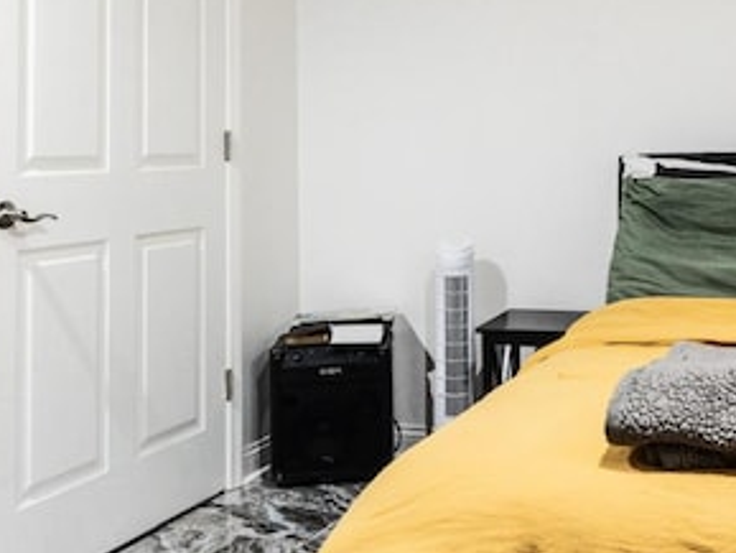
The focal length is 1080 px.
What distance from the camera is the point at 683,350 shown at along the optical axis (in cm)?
181

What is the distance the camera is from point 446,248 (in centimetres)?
354

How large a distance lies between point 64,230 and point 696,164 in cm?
181

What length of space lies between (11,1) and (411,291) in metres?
1.73

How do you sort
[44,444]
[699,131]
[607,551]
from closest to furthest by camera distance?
[607,551]
[44,444]
[699,131]

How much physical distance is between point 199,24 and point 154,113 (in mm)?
373

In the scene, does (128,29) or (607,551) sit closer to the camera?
(607,551)

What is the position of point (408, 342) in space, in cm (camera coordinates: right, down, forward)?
(15, 24, 391)

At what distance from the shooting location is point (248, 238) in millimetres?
3667

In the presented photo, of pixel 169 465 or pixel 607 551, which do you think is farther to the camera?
pixel 169 465

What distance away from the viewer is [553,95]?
362 centimetres

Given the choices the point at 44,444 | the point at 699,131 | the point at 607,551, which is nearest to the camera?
the point at 607,551

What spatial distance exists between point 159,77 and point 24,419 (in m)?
1.07

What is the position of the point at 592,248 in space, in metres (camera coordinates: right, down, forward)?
(0.75, -0.09, 3.60)

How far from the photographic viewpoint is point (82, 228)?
2.93 metres

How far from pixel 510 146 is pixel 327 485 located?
130cm

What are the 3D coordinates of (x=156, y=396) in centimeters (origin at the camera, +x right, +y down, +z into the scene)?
(-61, 35, 323)

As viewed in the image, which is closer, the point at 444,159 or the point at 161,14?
the point at 161,14

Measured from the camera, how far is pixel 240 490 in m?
3.58

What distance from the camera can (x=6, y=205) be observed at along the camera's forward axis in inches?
105

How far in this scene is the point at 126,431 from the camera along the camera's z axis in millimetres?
3091

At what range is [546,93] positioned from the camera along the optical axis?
3630 millimetres

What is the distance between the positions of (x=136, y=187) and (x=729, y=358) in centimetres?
194
